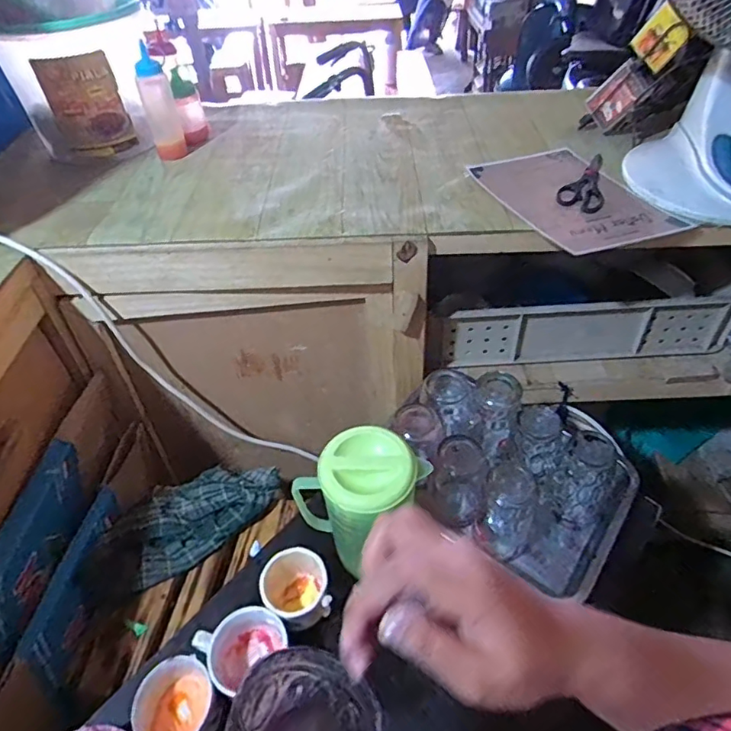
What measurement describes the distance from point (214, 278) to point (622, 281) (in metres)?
0.781

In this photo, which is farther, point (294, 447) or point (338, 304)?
point (294, 447)

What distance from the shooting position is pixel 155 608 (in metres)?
0.844

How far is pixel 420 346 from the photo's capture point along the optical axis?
0.900 metres

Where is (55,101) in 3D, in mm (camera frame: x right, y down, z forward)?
(-525, -449, 871)

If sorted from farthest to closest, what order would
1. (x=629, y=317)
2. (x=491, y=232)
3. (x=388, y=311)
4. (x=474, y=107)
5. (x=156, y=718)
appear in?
(x=474, y=107)
(x=629, y=317)
(x=388, y=311)
(x=491, y=232)
(x=156, y=718)

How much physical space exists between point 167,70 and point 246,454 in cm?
76.7

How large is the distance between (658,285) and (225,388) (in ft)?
2.796

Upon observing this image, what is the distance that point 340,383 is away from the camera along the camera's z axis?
1021mm

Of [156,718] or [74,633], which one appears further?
[74,633]

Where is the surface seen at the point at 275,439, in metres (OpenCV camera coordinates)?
(-0.181, 0.144, 1.097)

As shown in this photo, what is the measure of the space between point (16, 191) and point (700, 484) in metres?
1.700

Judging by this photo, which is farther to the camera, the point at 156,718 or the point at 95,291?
the point at 95,291

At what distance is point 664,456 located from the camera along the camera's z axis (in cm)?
147.0

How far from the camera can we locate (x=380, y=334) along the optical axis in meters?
0.928

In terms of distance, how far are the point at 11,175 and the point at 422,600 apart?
1026 mm

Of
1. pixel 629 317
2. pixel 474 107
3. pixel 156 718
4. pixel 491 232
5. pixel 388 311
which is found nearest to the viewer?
pixel 156 718

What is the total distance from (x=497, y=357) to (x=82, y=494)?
74.7cm

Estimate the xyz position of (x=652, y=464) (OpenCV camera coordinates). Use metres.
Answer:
(0.780, 0.262, 1.475)

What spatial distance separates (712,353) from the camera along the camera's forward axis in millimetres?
1027

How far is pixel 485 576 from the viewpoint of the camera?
0.277m

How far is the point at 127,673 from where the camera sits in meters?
0.780

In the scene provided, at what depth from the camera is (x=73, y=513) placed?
0.851m
